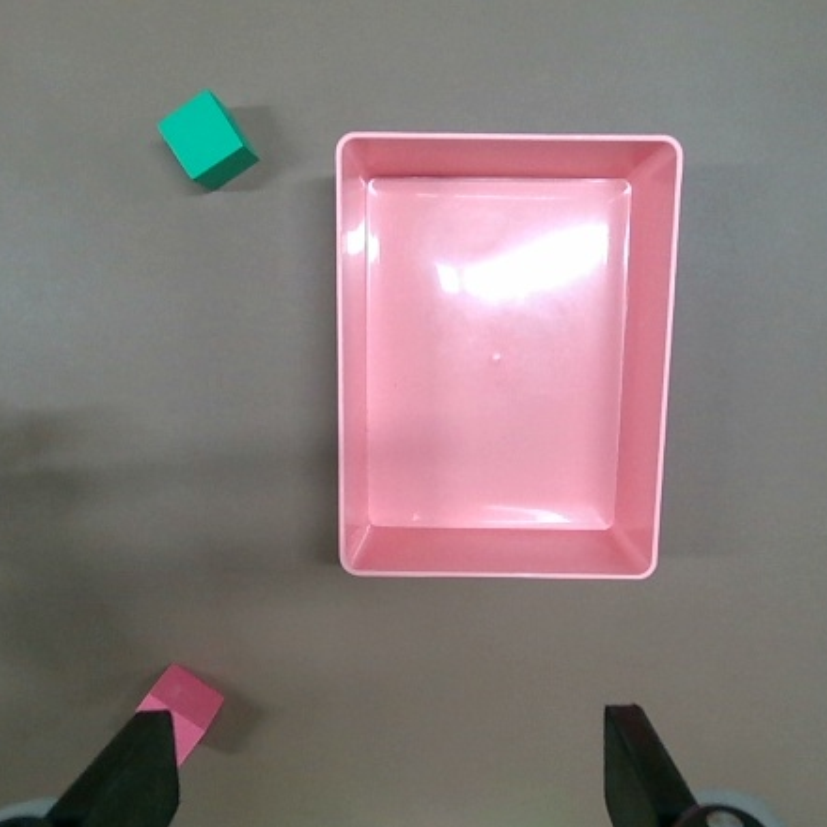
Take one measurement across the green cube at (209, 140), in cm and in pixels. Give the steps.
True size ≈ 5.3 cm
Edge pixels: (178, 161), (236, 122)
Size in pixels = √((236 − 178)² + (161 − 122)²) = 70 px
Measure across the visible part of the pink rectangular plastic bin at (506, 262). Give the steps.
True size ≈ 32.3 cm
Edge pixels: (505, 574), (509, 136)
Size in pixels = √((509 − 505)² + (574 − 136)²) = 438 px
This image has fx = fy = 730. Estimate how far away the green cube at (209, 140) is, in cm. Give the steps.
Depth = focal length × true size / size in pixels = 730 × 5.3 / 70 = 55.3 cm
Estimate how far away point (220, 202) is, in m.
0.60
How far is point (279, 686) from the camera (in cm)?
68.4
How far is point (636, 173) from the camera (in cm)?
57.1
